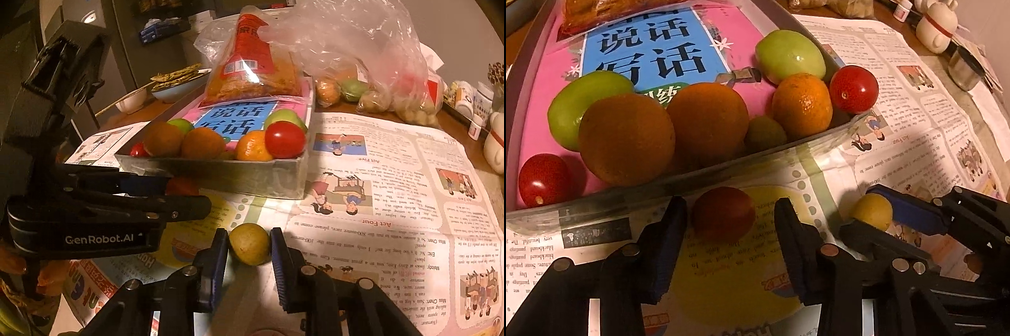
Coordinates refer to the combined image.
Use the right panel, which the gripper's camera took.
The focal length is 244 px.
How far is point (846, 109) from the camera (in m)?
0.123
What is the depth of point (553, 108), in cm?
10.0
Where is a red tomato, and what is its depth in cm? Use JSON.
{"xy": [725, 212], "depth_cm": 10.4}
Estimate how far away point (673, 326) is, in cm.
9.2
